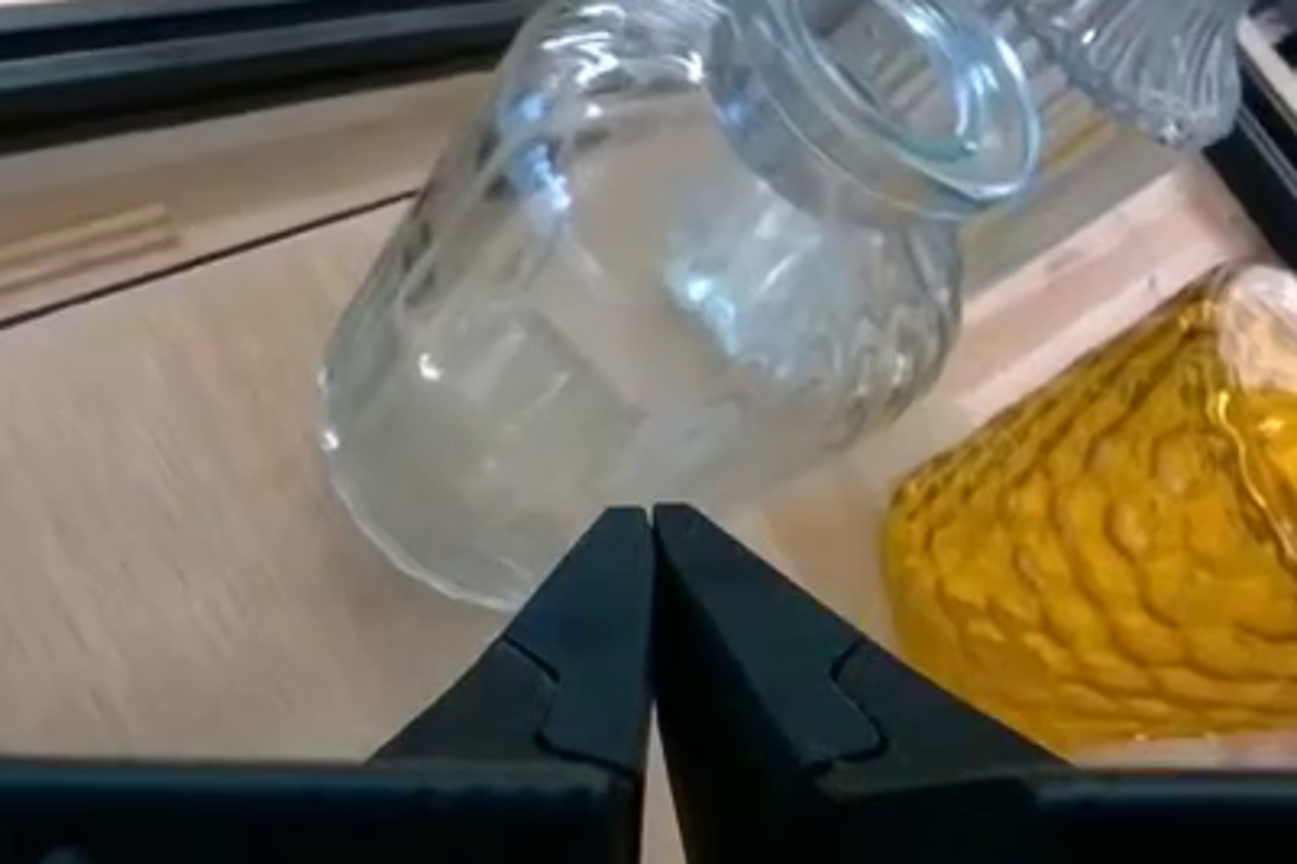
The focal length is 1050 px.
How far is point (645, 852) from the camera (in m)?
0.16
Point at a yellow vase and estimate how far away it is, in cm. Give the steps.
Position in the image: (1198, 554)
Opposite edges: (1220, 272), (1261, 727)
Size in pixels = √((1261 − 1220)² + (727 − 272)²) = 457 px
True size ≈ 7.0 cm
Depth = focal length × true size / size in pixels = 1050 × 7.0 / 457 = 16.1 cm
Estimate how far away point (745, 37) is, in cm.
10.6
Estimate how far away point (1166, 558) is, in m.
0.15
